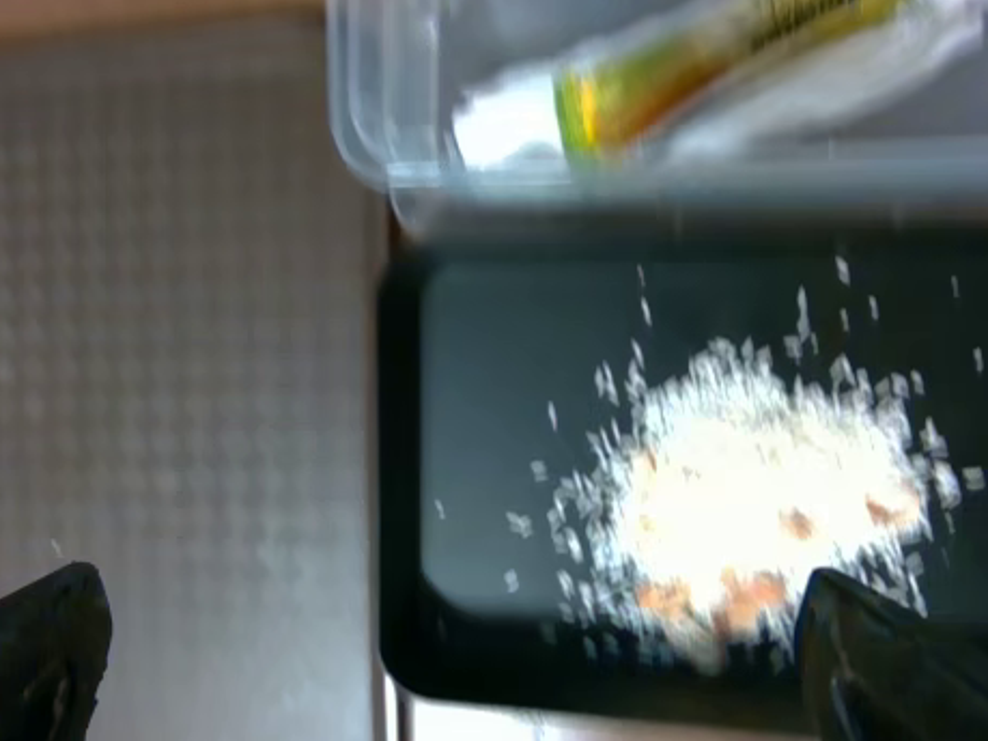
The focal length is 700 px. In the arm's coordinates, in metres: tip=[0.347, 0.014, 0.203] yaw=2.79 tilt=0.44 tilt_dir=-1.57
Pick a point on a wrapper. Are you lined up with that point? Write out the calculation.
Wrapper: at (741, 39)
Where the gripper would land: (525, 444)
Error right in the picture ~ 0.077 m
Error up in the picture ~ 0.148 m
Picture right, in the arm's axes = (cos(yaw), sin(yaw)) = (cos(2.79), sin(2.79)) = (-0.939, 0.344)
Picture up, in the arm's axes = (-sin(yaw), cos(yaw)) = (-0.344, -0.939)
Move = error right * picture right + error up * picture up = 0.077 * (-0.939, 0.344) + 0.148 * (-0.344, -0.939) = (-0.123, -0.112) m
Target = tip + move = (0.347, 0.014) + (-0.123, -0.112) = (0.224, -0.098) m
Length of the move = sqrt((-0.123)**2 + (-0.112)**2) = 0.166 m
Lined up (within 0.02 m)? 0.166 >= 0.02, so no
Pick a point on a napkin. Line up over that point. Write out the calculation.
Napkin: at (849, 89)
Where the gripper would land: (525, 444)
Error right in the picture ~ 0.120 m
Error up in the picture ~ 0.137 m
Picture right, in the arm's axes = (cos(yaw), sin(yaw)) = (cos(2.79), sin(2.79)) = (-0.939, 0.344)
Picture up, in the arm's axes = (-sin(yaw), cos(yaw)) = (-0.344, -0.939)
Move = error right * picture right + error up * picture up = 0.120 * (-0.939, 0.344) + 0.137 * (-0.344, -0.939) = (-0.160, -0.087) m
Target = tip + move = (0.347, 0.014) + (-0.160, -0.087) = (0.187, -0.073) m
Length of the move = sqrt((-0.160)**2 + (-0.087)**2) = 0.182 m
Already lined up (within 0.02 m)? 0.182 >= 0.02, so no
